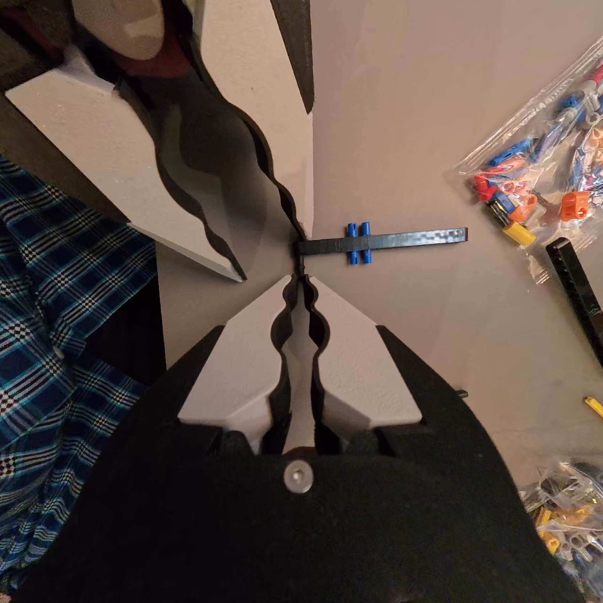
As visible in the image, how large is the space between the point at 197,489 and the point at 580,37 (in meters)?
0.271

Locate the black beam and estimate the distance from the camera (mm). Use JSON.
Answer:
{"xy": [382, 245], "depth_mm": 149}

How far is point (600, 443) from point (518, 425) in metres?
0.060

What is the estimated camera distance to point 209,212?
5.89 inches

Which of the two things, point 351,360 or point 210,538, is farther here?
point 351,360

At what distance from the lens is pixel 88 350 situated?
0.186 metres

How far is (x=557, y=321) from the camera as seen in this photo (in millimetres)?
162

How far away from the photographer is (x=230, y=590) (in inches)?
1.46

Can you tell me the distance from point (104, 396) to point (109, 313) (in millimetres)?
59

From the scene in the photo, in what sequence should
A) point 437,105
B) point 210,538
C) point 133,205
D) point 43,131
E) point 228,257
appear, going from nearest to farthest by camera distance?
point 210,538, point 43,131, point 133,205, point 228,257, point 437,105

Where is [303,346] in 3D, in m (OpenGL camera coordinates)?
(0.001, -0.029, -0.161)

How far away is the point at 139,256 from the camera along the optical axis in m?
0.199

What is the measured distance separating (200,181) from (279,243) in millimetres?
58

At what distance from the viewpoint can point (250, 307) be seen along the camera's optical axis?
104 mm

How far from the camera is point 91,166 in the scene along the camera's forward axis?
0.079 metres

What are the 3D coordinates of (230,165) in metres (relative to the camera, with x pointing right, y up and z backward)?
(-0.041, 0.079, -0.147)

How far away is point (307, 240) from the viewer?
148mm

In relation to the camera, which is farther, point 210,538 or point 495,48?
point 495,48
